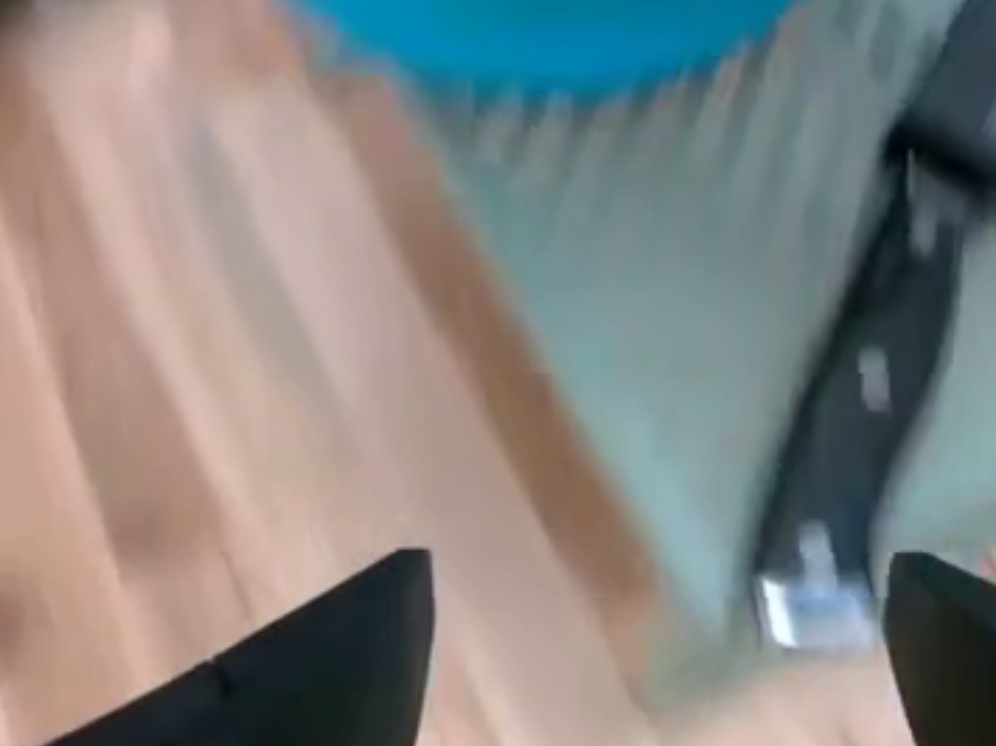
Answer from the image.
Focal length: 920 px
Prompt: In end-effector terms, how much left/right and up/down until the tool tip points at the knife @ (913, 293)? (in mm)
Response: 55 mm to the right, then 19 mm up

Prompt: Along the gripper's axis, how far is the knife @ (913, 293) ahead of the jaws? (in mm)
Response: 83 mm

